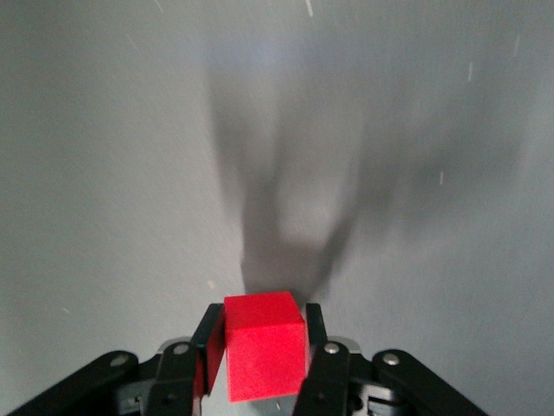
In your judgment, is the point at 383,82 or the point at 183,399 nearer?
the point at 183,399

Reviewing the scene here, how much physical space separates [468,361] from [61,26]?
0.908 ft

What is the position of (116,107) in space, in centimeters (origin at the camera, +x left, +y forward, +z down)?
(8.2, 16.7, -5.1)

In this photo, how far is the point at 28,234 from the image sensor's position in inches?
8.11

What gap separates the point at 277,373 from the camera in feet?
0.452

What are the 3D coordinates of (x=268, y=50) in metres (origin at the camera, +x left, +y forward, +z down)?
(0.005, 0.147, -0.070)

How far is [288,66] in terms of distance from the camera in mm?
149

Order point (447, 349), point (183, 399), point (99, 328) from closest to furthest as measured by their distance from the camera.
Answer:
point (183, 399) → point (447, 349) → point (99, 328)

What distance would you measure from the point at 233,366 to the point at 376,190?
0.336ft

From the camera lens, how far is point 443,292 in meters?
0.178

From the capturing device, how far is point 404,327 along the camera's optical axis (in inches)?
7.44

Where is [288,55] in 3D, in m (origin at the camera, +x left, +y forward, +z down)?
(-0.004, 0.147, -0.068)

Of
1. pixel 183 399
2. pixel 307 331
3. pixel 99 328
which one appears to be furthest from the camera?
pixel 99 328

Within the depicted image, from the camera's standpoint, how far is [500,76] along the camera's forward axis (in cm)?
13.8

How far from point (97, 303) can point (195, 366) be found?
14.4cm

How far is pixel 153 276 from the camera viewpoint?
0.203 meters

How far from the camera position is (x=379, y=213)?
6.58 inches

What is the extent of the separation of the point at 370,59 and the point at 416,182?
60 mm

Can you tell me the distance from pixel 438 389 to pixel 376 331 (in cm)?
10.2

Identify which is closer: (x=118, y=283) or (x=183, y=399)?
(x=183, y=399)

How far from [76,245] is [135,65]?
0.379ft

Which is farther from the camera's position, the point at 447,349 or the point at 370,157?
the point at 447,349

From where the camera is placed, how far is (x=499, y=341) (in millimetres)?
184
